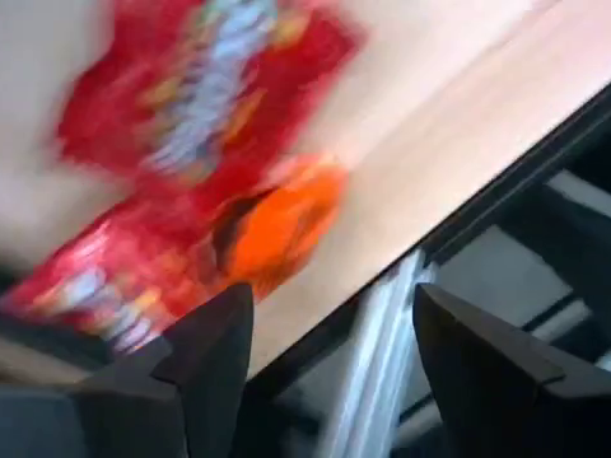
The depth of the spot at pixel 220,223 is 0.147 m.
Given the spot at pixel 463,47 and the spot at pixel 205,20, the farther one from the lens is the spot at pixel 463,47.
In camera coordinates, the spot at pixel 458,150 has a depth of 0.167 m.
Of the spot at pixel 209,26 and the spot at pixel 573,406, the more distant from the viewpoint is the spot at pixel 209,26.
